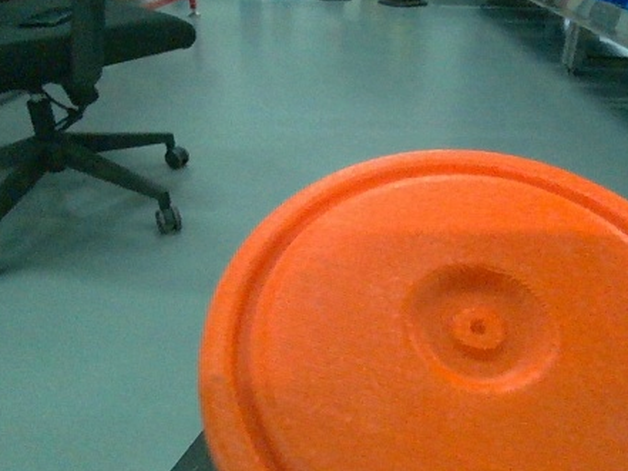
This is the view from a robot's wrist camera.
Input: The point at x=271, y=424 vs the point at x=187, y=180: is the first one nearer the camera? Yes or no?
Output: yes
Input: the depth at the point at x=611, y=2? (Unit: centimetres) Tell me briefly.
Output: Maybe 190 centimeters.
Input: Depth of the point located at x=483, y=370 from the viewer? (Unit: centimetres) Answer in a sentence.
Output: The depth is 6 centimeters.
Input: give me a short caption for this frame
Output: Round plastic object close up, swivel chair behind
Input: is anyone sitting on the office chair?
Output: No, the visible part of the seat has nobody on it.
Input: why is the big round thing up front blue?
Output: It's orange, not blue.
Input: How far is the point at x=573, y=355 from me, looking through this camera? (Unit: centimetres) Tell me briefly.
Output: Around 6 centimeters.
